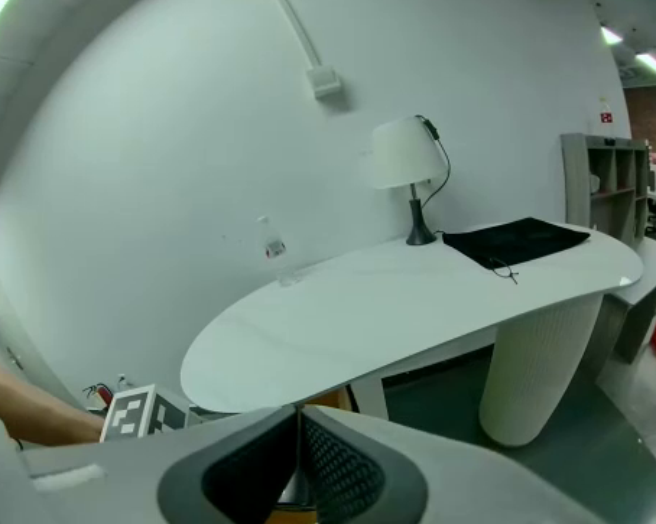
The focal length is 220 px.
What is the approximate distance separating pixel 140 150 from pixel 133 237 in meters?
0.36

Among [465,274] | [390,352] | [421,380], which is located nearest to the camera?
[390,352]

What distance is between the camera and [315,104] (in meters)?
0.67

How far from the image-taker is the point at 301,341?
1.303 ft

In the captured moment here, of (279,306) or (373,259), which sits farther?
(373,259)

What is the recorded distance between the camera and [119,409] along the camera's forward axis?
0.13 metres

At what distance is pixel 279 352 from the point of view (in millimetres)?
380

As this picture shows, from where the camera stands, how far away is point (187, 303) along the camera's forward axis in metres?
0.84

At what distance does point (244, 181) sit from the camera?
723 mm

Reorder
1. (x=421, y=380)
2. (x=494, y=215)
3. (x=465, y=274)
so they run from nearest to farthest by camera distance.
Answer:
(x=465, y=274), (x=494, y=215), (x=421, y=380)

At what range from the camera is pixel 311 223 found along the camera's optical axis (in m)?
0.78

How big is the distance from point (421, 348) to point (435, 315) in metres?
0.08

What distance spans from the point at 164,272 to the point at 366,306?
86.0 cm

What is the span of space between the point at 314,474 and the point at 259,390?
0.27 metres

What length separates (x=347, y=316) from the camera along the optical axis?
0.43 meters

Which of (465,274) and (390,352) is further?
(465,274)

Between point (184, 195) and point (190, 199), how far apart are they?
0.097ft

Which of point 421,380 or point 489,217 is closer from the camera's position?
point 489,217

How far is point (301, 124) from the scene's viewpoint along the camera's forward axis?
68.3cm

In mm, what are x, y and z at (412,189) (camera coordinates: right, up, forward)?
(258, 224, 659)

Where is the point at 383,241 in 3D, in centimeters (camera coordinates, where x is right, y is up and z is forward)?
(20.3, 7.6, 80.5)

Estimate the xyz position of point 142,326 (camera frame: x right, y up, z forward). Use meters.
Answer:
(-0.968, -0.308, 0.872)

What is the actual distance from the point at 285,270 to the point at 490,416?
36.48 inches
